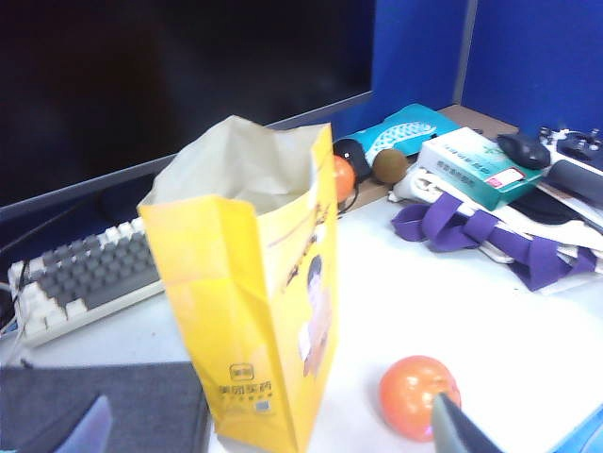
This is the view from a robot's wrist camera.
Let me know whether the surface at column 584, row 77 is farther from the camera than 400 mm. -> yes
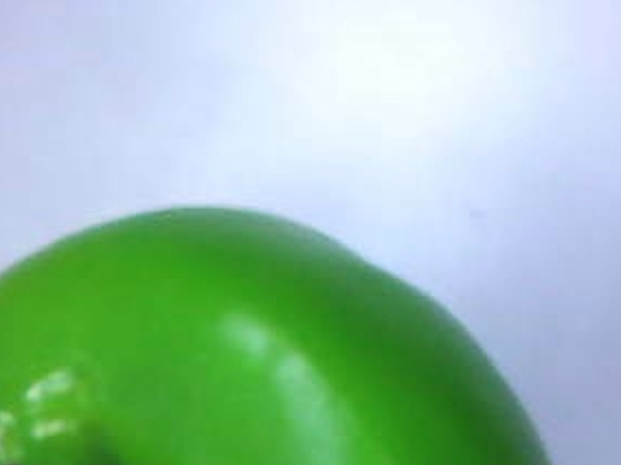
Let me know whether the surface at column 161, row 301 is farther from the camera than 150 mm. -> no
